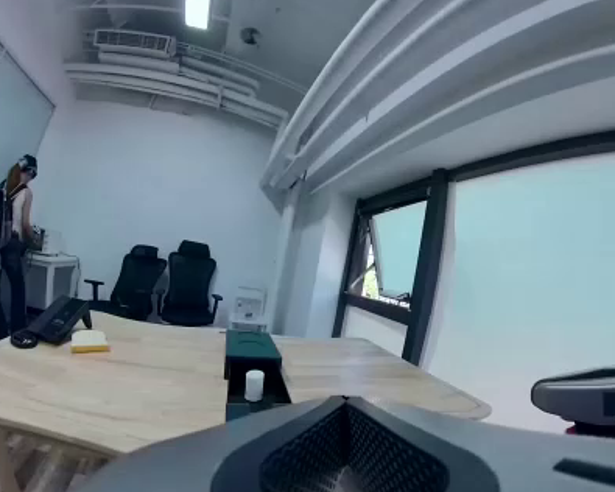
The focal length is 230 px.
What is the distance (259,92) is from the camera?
2704 mm

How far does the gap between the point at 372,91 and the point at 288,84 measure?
6.136 ft

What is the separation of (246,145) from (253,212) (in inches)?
34.09

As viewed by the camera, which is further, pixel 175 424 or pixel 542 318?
pixel 542 318

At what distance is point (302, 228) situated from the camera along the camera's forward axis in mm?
2768

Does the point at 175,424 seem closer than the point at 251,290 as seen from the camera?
Yes

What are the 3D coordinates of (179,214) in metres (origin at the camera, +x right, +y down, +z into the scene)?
(-1.469, -0.392, 2.653)

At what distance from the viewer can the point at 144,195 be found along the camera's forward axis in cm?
250.9

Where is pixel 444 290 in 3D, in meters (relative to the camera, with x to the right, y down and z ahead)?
(0.765, 0.235, 1.159)

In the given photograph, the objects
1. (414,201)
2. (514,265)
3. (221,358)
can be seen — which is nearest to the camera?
(221,358)

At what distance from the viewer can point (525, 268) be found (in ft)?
2.51

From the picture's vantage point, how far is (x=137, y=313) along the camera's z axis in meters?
2.01

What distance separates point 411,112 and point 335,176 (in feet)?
3.42

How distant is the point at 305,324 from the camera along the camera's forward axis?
2004mm

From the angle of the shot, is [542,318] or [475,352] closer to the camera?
[542,318]

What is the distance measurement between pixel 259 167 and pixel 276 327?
80.22 inches

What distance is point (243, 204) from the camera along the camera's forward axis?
293.3 centimetres

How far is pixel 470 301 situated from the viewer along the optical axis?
989 mm

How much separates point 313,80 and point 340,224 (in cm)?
171.3

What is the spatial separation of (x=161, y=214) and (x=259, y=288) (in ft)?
4.73

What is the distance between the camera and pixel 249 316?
8.198ft

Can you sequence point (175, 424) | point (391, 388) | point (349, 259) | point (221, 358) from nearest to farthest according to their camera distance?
point (175, 424) < point (391, 388) < point (221, 358) < point (349, 259)

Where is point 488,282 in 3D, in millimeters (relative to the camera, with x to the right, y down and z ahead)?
(871, 154, 927)
